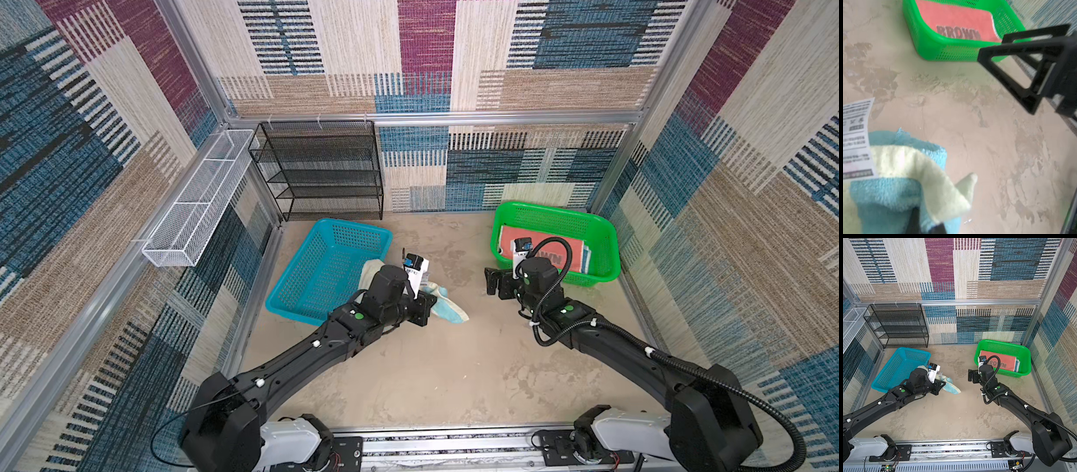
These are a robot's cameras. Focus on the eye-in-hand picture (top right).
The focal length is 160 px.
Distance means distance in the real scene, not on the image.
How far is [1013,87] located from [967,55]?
27.7cm

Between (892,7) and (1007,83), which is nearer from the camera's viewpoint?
(1007,83)

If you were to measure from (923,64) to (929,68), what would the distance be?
0.018m

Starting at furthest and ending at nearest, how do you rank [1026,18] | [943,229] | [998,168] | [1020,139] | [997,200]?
[1026,18] > [1020,139] > [998,168] > [997,200] > [943,229]

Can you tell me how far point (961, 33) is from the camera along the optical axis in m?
0.429

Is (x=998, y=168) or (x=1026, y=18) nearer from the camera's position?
(x=998, y=168)

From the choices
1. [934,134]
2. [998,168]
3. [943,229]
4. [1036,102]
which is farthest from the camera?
[998,168]

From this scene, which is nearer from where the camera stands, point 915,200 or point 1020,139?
point 915,200

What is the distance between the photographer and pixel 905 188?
3.27 inches

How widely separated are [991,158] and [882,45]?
34.0 cm

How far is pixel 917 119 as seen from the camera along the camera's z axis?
31.5cm

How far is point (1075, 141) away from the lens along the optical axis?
23.52 inches

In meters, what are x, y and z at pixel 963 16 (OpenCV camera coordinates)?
(0.007, -0.266, 0.447)

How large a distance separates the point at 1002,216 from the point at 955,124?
7.02 inches

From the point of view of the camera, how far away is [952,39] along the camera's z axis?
31.8 centimetres

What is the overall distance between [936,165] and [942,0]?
0.546 meters

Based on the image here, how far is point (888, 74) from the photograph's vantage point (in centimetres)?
31.8

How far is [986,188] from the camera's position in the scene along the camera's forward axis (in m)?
0.344

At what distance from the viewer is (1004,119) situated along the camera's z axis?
460 millimetres

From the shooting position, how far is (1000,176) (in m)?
0.375

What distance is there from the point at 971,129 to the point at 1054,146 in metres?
0.276

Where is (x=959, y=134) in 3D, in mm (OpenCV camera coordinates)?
(-4, 34, 359)

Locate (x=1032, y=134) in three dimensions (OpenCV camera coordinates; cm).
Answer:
(18.8, 4.2, 49.6)
